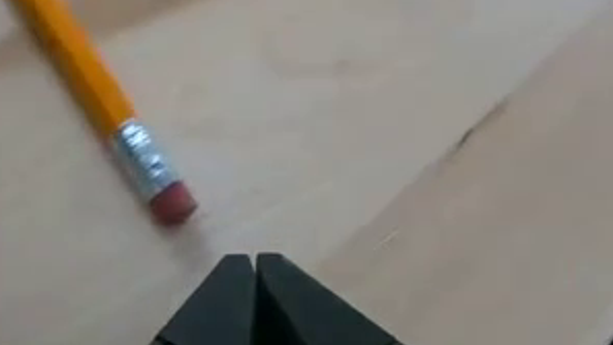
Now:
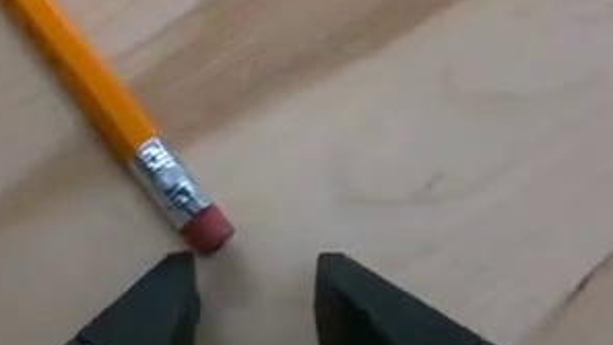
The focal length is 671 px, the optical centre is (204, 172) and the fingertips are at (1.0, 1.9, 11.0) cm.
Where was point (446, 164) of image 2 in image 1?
[351, 48]
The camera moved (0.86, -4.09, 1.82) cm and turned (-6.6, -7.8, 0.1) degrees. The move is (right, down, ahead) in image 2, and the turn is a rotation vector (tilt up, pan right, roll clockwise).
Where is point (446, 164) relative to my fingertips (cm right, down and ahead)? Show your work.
Match in image 1: (351, 48)
Lens distortion: small
With the camera's turn undone = (351, 48) rotated by (6.6, 7.8, -0.1) degrees = (456, -41)
Disparity in y = -41 - 164 = -205 px
Pixels from centre = -41 - 172 = -213 px
Depth = (focal length * move down - pixels from centre * move ahead) / disparity = (671 * (-4.09) - (-213) * 1.82) / (-205) = (-2744.39 - (-387.66)) / (-205) = -2356.73 / (-205) = 11.5 cm
Right of the camera = (x - centre x) * depth / focal length = (446 - 204) * 11.5 / 671 = 4.1 cm
Down from the camera = (y - centre y) * depth / focal length = (164 - 172) * 11.5 / 671 = -0.1 cm
Offset = (right, down, depth) - fingertips = (4.1, -0.1, 11.5) - (1.0, 1.9, 11.0) = (3.1, -2.0, 0.5) cm
If I closed now, would that point be between the fingertips? maybe
